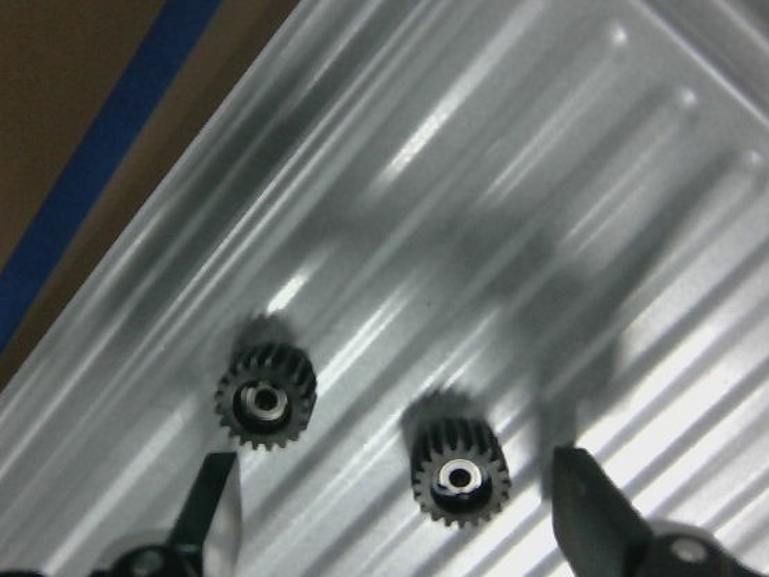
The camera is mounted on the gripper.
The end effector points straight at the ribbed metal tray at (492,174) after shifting 2.0 centimetres to the right and 7.5 centimetres up.
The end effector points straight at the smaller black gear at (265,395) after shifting 3.0 centimetres to the left and 2.5 centimetres up.
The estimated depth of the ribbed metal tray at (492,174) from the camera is 13.8 centimetres.
